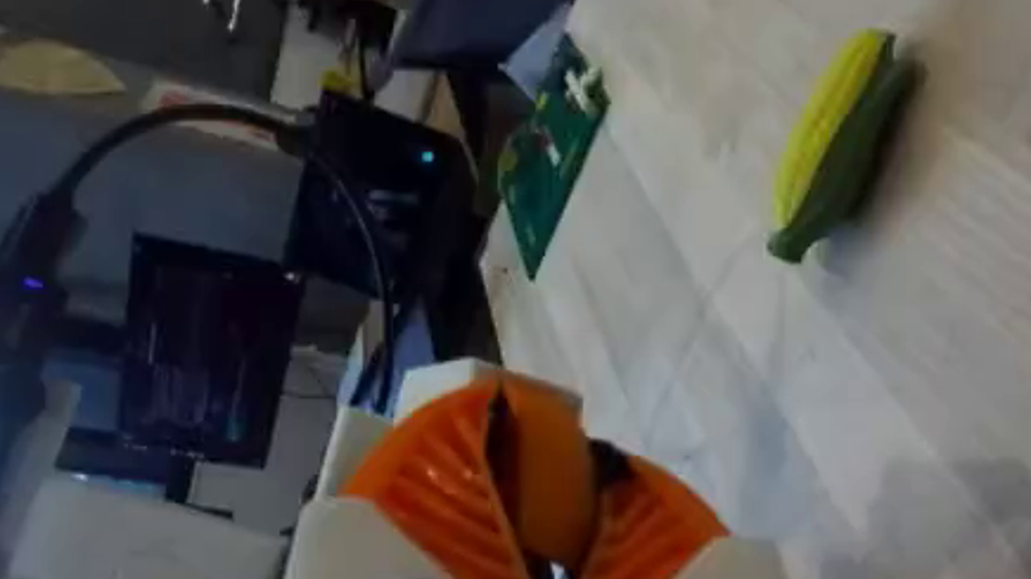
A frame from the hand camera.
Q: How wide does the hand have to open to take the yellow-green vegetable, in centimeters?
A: 3.7
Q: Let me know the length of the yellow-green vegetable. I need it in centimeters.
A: 9.1
